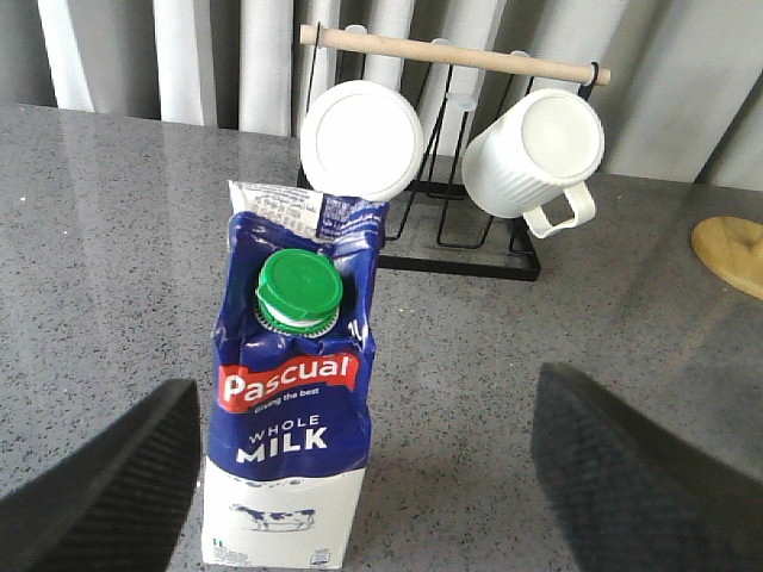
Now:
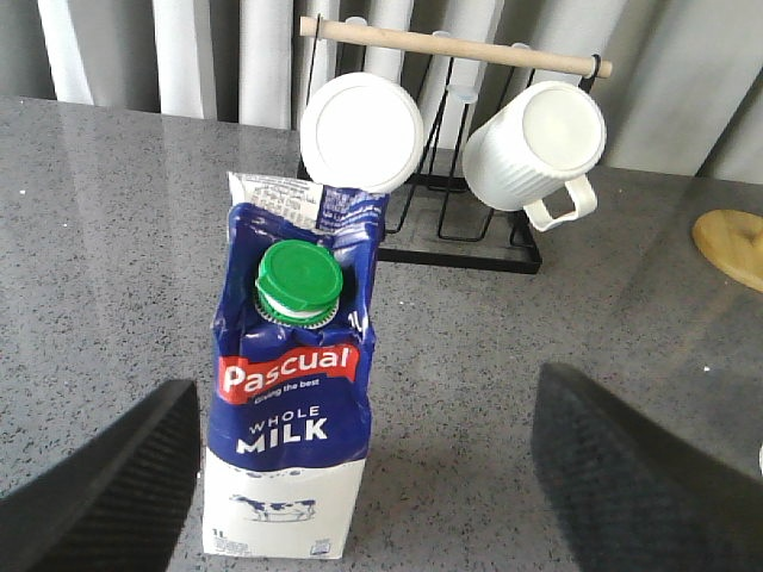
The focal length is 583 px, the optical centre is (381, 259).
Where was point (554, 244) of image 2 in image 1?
[554, 251]
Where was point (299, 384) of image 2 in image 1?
[299, 393]
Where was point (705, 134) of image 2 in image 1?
[703, 141]
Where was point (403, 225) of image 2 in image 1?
[403, 232]
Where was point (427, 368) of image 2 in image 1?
[426, 376]
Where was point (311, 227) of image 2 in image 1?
[311, 235]
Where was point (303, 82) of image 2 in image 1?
[303, 89]
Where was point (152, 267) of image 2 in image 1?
[151, 274]
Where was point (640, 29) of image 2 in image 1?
[639, 36]
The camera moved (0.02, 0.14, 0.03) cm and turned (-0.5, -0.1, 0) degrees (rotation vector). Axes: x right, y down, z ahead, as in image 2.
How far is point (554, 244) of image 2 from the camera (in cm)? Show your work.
Same point in image 1: (554, 251)
Lens distortion: small
With the camera's turn undone = (554, 251) rotated by (0.5, 0.1, 0) degrees = (555, 246)
Disparity in y = 246 − 244 = 2 px, too small to triangulate
Estimated depth ≈ 57.2 cm
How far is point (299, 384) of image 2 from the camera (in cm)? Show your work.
Same point in image 1: (299, 393)
Lens distortion: small
With the camera's turn undone = (299, 393) rotated by (0.5, 0.1, 0) degrees = (300, 388)
Disparity in y = 388 − 384 = 4 px, too small to triangulate
Estimated depth ≈ 22.2 cm
